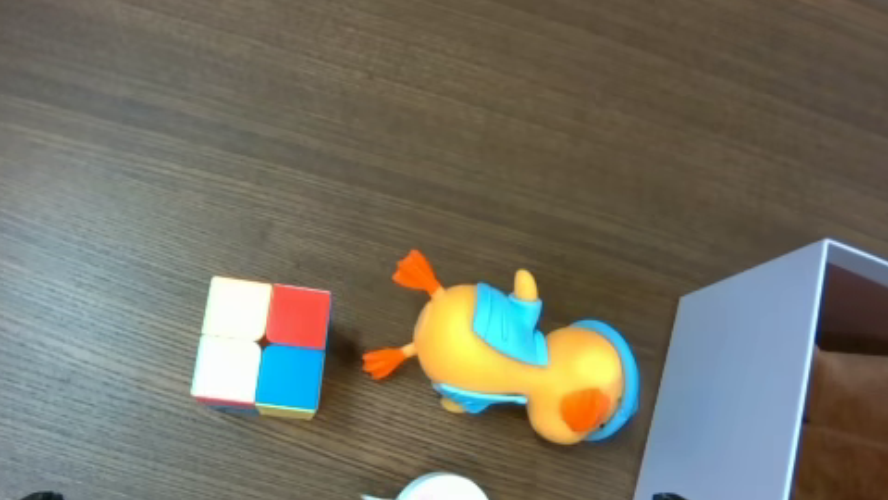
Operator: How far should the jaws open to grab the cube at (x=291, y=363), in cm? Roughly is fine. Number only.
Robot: 2
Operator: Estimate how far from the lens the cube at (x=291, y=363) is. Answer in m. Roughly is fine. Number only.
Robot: 0.24
